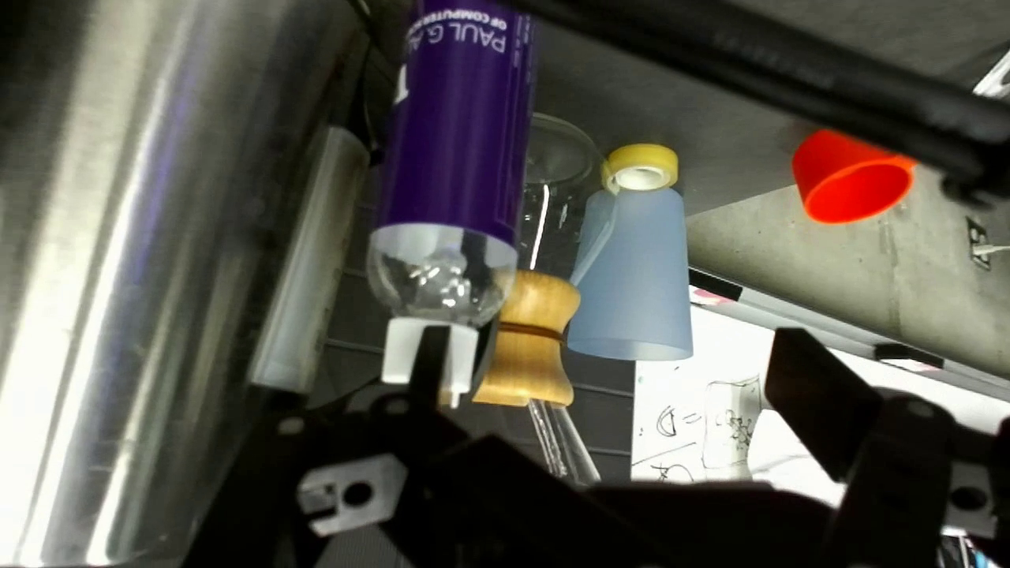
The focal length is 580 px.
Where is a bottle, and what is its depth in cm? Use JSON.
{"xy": [443, 257], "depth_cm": 16.7}
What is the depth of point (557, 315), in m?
0.329
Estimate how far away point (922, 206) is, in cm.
122.6
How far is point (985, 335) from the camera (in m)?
1.277
